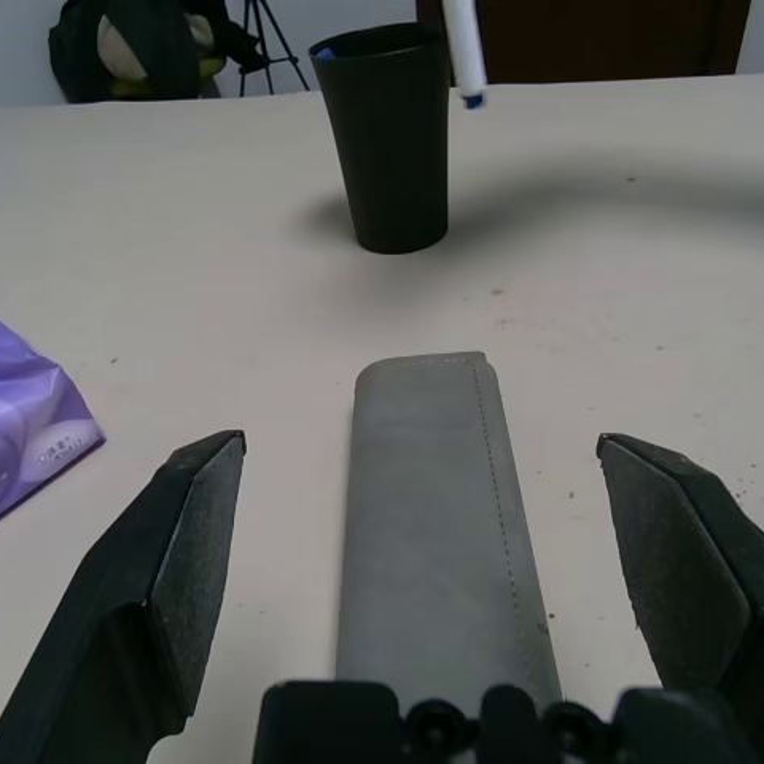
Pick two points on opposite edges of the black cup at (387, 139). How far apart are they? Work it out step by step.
Physical size ~ 6.3 cm
Edge pixels: (338, 152), (446, 125)
Size in the image = sqrt((446 - 338)**2 + (152 - 125)**2) = 111 px
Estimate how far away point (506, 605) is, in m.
0.166
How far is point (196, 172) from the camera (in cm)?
56.6
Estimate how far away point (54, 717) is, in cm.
6.1
